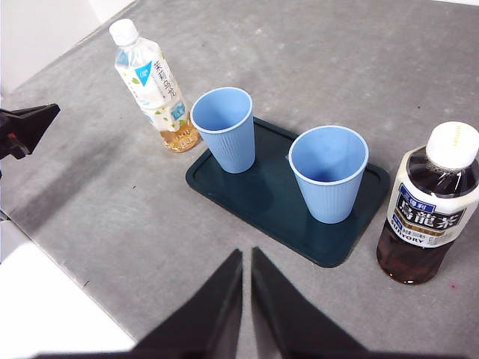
The longest side of the bottle at (x=140, y=63) is approximately 20.8 centimeters.
The real-world width of the bottle at (x=140, y=63) is close to 6.1 centimeters.
